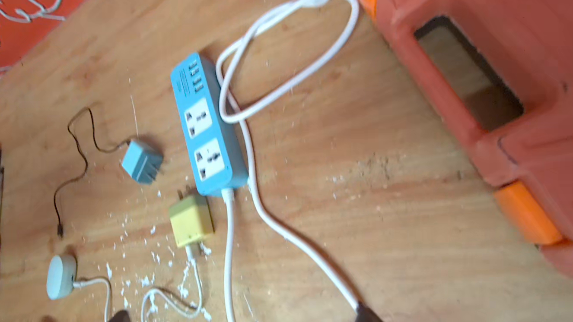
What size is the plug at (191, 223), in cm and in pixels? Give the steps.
True size ≈ 5.2 cm
Edges: (185, 196), (197, 243)
Size in pixels = √((197 − 185)² + (243 − 196)²) = 49 px
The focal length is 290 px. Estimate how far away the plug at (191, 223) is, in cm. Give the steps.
Depth = focal length × true size ÷ size in pixels = 290 × 5.2 ÷ 49 = 30.8 cm
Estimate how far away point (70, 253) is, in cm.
47.6
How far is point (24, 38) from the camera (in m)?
0.688
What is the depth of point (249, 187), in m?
0.318
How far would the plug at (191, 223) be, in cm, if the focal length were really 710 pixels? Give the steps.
Depth = focal length × true size ÷ size in pixels = 710 × 5.2 ÷ 49 = 75.3 cm
